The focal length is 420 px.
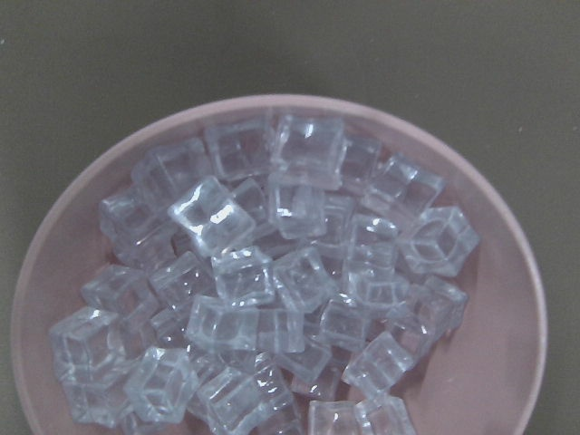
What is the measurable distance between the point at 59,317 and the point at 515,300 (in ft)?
0.615

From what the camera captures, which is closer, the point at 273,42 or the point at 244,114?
the point at 244,114

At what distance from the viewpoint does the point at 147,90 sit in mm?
227

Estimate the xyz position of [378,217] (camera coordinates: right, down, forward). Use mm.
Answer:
(38, -1, 183)

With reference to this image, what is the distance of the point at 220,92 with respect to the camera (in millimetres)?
229

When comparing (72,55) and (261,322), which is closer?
(261,322)

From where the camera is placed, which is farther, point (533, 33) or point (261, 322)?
point (533, 33)

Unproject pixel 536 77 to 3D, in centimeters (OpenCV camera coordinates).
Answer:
(13.8, -8.0, 23.5)

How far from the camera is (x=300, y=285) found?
19.0 cm

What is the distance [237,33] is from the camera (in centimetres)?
22.3

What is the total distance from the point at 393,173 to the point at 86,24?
0.578ft

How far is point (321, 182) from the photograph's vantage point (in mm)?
164

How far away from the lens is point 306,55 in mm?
227

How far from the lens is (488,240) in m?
0.172

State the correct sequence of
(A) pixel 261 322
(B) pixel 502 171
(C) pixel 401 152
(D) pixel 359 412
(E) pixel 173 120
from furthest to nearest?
(B) pixel 502 171
(D) pixel 359 412
(A) pixel 261 322
(C) pixel 401 152
(E) pixel 173 120

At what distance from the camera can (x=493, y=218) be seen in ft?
0.534

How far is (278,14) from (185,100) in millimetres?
67

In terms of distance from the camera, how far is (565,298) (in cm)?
26.4

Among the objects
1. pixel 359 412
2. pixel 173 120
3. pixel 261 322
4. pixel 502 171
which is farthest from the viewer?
pixel 502 171

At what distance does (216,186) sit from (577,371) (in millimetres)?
270

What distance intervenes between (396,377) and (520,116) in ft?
0.526

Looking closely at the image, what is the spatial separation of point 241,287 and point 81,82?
0.143 meters

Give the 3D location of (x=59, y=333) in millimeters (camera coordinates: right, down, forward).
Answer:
(-94, 47, 172)
